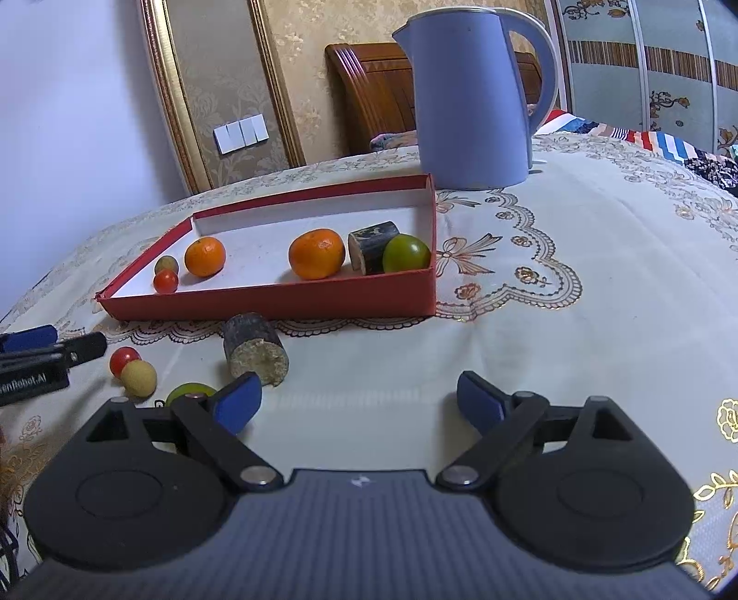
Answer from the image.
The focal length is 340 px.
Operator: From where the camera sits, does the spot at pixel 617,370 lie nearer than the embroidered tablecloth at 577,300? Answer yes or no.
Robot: Yes.
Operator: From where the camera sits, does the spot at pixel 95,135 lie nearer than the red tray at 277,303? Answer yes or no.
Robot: No.
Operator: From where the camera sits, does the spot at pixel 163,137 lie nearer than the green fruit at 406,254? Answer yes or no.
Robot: No.
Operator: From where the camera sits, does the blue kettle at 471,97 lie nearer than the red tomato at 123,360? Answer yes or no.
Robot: No.
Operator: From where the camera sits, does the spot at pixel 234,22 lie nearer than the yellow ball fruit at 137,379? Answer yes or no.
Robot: No.
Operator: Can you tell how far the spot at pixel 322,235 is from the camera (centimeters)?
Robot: 25.7 cm.
